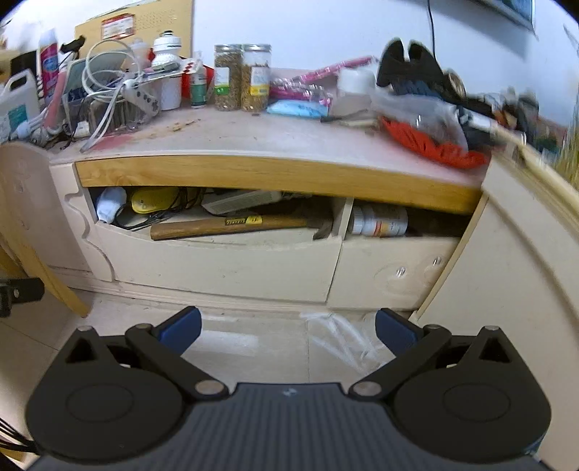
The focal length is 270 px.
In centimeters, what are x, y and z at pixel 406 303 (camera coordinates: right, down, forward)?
(24.5, 12.3, 50.5)

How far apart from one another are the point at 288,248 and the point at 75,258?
50.1cm

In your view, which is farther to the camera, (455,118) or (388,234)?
(388,234)

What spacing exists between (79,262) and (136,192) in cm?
25.8

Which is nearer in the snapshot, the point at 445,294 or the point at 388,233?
the point at 445,294

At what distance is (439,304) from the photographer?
1.275 feet

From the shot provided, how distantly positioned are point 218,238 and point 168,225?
92 millimetres

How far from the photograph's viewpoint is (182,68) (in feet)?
1.383

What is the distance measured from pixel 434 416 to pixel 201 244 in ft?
1.445

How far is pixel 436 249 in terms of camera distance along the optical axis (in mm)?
410

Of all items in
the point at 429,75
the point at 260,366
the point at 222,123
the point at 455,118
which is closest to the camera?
the point at 455,118

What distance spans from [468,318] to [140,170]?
52.7 cm

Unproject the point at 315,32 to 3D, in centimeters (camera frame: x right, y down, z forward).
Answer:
(7.1, -52.4, 51.3)

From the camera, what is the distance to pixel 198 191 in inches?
20.03

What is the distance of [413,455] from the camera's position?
0.033 metres

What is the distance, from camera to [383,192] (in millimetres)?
359

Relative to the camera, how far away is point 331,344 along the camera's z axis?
0.522 m

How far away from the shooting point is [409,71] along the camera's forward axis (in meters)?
0.338

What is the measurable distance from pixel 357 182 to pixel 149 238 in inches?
14.10

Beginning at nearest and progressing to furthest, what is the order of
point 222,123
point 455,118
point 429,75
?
1. point 455,118
2. point 429,75
3. point 222,123

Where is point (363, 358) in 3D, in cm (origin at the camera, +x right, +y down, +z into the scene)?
(15.5, 23.2, 49.4)

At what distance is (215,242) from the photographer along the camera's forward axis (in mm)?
450

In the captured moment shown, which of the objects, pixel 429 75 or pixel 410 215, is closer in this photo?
pixel 429 75
